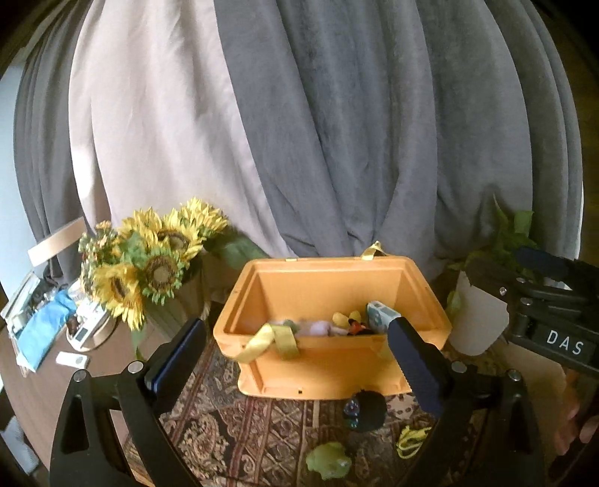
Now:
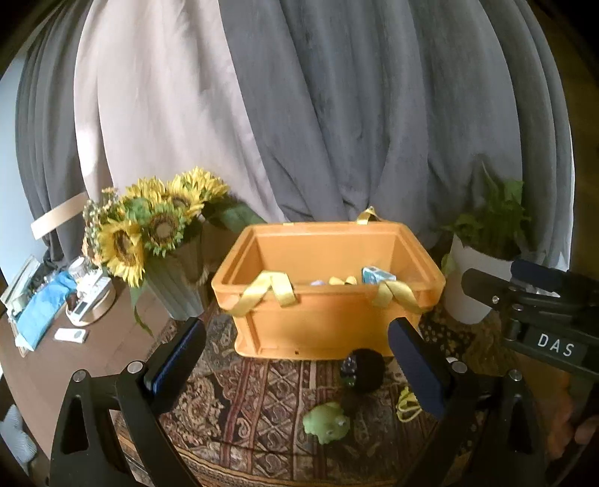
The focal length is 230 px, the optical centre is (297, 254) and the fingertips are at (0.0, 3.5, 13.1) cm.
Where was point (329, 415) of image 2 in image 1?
[331, 456]
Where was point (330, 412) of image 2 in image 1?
[332, 452]
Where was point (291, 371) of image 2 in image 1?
[294, 410]
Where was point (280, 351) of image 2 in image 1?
[283, 390]
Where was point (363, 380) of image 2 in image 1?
[365, 423]
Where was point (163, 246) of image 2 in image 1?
[161, 292]
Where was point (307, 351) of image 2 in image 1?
[311, 391]
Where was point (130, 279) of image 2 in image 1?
[129, 321]
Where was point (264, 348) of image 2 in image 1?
[267, 387]
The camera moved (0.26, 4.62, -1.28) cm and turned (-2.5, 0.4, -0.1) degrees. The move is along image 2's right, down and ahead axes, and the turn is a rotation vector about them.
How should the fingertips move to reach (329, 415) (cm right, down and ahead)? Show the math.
In image 1: (331, 456)
Lens distortion: too large to triangulate
Depth by eye ≈ 21.5 cm
Right of the camera ≈ 3.7 cm
Down from the camera ≈ 18.5 cm
From the fingertips = (right, down, depth) - fingertips = (3.7, 18.5, 21.5) - (0.0, 3.5, 13.1) = (3.7, 15.0, 8.4) cm
Between the fingers? no
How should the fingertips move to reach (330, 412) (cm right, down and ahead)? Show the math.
In image 1: (332, 452)
Lens distortion: too large to triangulate
Depth by eye ≈ 22.2 cm
Right of the camera ≈ 3.9 cm
Down from the camera ≈ 18.5 cm
From the fingertips = (right, down, depth) - fingertips = (3.9, 18.5, 22.2) - (0.0, 3.5, 13.1) = (3.9, 15.0, 9.1) cm
Between the fingers? no
